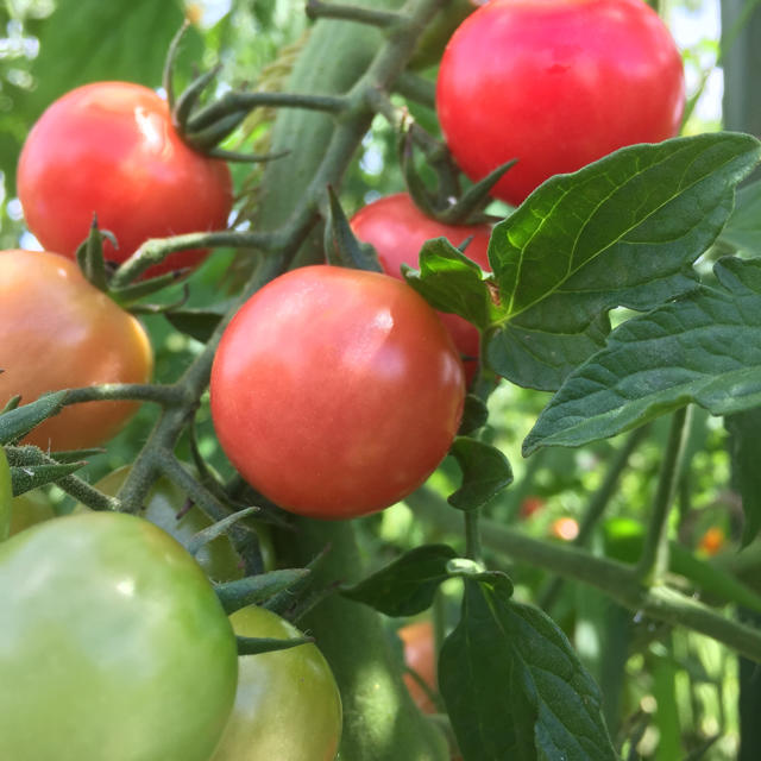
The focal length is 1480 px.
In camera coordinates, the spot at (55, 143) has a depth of 17.3 in.
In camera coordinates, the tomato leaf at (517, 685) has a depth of 14.6 in.
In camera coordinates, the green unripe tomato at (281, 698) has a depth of 12.9 in.
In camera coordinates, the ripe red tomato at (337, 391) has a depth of 14.0 in.
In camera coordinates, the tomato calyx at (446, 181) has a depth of 17.3 in.
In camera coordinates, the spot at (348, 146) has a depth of 17.2 in.
